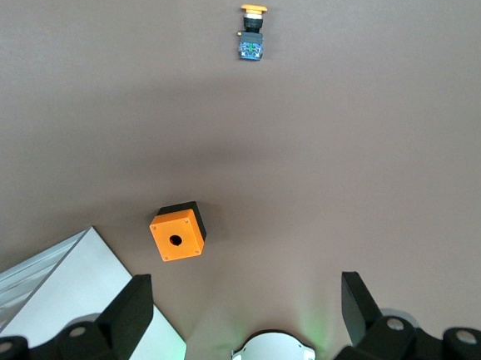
[request] How far forward until the jaws are level with the button located at (251, 31), in m?
[reply] approx. 0.347 metres
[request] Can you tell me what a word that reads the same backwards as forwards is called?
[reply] A palindrome
[request] I'd like to know the vertical offset, gripper frame, from my fingers' line to the button located at (251, 31). (Unit: m)
[reply] up: 0.218 metres
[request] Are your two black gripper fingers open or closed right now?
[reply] Open
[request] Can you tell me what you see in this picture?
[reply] A grey-brown surface holds an orange and black box, a small blue and black part with a yellow-orange cap, and a white panel, with black gripper fingers at the bottom edge.
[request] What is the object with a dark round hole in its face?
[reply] A small orange and black box
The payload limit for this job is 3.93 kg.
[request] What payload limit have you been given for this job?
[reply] The payload limit is 3.93 kg.
